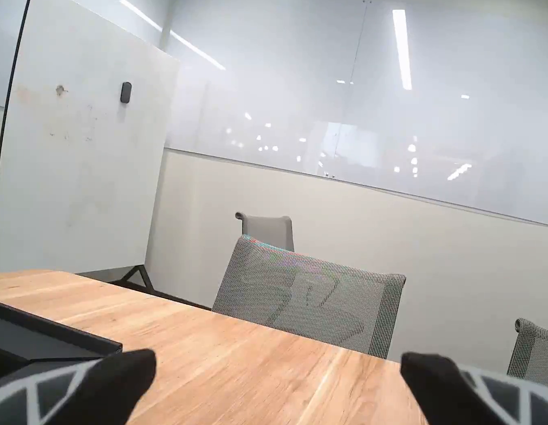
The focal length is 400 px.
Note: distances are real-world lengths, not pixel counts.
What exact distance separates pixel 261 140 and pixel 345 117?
23.72 inches

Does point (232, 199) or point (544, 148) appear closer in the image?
point (544, 148)

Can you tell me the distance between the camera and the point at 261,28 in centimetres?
282.0

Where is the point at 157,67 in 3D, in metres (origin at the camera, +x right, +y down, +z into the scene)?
(-0.767, -0.962, 2.606)

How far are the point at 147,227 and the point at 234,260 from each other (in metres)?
1.96

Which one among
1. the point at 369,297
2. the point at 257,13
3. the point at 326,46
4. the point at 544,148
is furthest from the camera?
the point at 257,13

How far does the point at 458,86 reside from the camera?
237.2 cm

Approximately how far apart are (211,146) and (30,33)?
55.17 inches

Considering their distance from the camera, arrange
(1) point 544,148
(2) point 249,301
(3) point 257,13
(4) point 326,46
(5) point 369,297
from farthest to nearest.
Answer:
(3) point 257,13 > (4) point 326,46 > (1) point 544,148 > (2) point 249,301 > (5) point 369,297

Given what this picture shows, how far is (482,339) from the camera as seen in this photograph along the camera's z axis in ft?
7.38

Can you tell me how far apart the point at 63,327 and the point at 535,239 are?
8.365 ft

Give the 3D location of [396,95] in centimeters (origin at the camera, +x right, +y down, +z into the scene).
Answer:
(77.5, -74.9, 249.8)

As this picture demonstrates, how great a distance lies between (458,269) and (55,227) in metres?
2.36

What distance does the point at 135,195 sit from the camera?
2661 mm

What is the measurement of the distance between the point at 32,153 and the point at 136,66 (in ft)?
2.89

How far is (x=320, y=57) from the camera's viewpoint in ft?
8.76

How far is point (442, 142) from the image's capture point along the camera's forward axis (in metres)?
2.40

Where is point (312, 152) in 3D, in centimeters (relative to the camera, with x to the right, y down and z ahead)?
(25.7, -41.4, 266.7)

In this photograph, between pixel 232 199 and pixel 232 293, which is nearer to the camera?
pixel 232 293

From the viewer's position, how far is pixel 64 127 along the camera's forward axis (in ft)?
6.70

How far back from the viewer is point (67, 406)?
7.1cm

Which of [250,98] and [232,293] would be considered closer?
[232,293]

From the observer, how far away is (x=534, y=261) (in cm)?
217.9
